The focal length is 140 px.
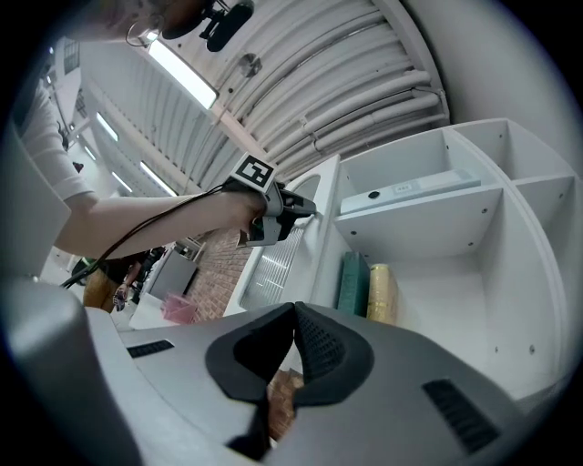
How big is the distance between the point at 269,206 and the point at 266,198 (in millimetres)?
13

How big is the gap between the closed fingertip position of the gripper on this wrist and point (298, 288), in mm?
162

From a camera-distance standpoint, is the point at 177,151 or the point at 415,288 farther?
the point at 177,151

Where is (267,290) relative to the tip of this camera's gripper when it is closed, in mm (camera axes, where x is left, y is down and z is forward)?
(59, 88, 220)

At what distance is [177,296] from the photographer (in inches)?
51.28

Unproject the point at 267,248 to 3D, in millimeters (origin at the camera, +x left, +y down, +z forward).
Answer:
(88, 45, 451)

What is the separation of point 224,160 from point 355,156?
2218 millimetres

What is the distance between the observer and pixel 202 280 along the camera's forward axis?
1.770 m

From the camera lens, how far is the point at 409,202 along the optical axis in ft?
0.741

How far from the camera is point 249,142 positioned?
4.778 feet

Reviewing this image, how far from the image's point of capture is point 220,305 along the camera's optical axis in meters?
1.077

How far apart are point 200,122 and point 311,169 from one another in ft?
7.027

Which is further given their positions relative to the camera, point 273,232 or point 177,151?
point 177,151

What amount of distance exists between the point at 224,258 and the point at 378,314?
5.849 ft

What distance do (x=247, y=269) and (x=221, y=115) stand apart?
67.77 inches

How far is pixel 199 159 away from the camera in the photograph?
6.757 feet

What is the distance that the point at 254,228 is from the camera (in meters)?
0.239

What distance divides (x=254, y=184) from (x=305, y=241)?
178 millimetres

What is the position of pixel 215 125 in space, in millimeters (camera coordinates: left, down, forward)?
(908, -1270, 1217)

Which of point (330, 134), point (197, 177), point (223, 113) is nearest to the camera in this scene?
point (330, 134)

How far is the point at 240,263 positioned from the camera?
129.2 centimetres

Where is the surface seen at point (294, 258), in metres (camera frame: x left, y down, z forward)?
(-0.002, 0.056, 0.321)

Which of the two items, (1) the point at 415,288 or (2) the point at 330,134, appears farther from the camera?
(2) the point at 330,134

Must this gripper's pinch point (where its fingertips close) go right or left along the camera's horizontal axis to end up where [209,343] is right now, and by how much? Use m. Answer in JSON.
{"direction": "left", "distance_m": 0.029}

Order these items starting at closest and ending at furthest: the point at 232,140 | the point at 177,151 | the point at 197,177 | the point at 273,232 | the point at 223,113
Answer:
the point at 273,232 < the point at 223,113 < the point at 232,140 < the point at 177,151 < the point at 197,177

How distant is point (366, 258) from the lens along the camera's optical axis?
421 mm

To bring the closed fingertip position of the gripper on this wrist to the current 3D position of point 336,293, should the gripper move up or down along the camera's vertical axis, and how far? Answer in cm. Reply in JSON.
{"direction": "down", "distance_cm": 8.5}
